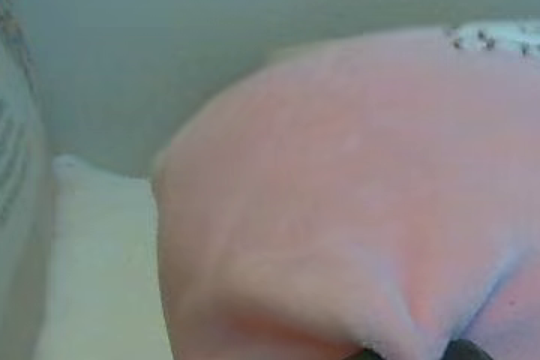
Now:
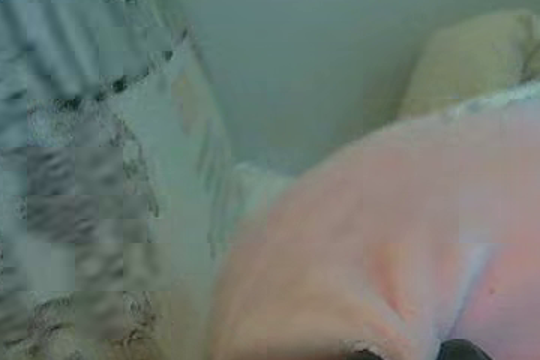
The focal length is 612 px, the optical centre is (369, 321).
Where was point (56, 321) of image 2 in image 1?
out of view
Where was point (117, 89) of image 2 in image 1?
out of view
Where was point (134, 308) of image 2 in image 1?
out of view
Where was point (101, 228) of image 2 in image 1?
out of view
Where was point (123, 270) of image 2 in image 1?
out of view
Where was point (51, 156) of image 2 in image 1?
out of view
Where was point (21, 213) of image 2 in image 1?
out of view
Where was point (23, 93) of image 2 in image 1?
out of view
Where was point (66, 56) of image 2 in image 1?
out of view
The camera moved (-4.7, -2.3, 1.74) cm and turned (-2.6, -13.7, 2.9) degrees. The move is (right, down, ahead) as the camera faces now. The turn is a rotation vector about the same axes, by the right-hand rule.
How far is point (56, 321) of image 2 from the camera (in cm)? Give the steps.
Same point in image 1: out of view, so can't triangulate
Depth by eye ≈ 19.5 cm
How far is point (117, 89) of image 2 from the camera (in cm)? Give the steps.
Same point in image 1: out of view, so can't triangulate
Depth by eye ≈ 35.2 cm
